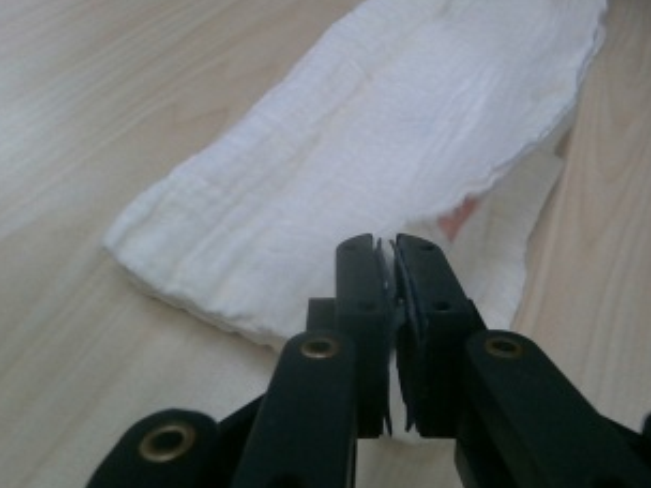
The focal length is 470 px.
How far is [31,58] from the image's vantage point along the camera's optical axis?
0.744 feet

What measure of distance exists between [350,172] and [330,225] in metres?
0.027

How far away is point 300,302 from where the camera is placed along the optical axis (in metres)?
0.141

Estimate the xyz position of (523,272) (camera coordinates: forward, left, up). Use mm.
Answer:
(169, -73, -11)

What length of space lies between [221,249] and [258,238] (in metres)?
0.013

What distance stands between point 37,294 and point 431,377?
0.139m

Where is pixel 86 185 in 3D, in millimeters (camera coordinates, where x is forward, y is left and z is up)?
(184, 94, 23)

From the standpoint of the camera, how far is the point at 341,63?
0.212m

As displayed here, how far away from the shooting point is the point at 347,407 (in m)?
0.060

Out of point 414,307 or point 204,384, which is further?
point 204,384

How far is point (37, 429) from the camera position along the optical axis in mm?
133

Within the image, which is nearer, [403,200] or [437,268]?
[437,268]

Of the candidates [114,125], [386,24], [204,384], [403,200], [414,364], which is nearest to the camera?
[414,364]

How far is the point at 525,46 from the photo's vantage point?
9.02 inches

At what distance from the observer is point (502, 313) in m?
0.158

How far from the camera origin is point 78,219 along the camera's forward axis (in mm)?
174

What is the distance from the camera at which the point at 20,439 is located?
0.429 ft

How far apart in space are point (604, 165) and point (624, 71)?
0.277 ft

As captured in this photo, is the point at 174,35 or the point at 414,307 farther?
the point at 174,35

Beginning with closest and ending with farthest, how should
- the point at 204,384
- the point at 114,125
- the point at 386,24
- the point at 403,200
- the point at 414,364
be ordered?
the point at 414,364, the point at 204,384, the point at 403,200, the point at 114,125, the point at 386,24

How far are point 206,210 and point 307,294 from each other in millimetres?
49

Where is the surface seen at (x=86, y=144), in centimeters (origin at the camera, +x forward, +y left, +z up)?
(19.6, 10.0, 4.2)

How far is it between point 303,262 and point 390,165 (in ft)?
0.190
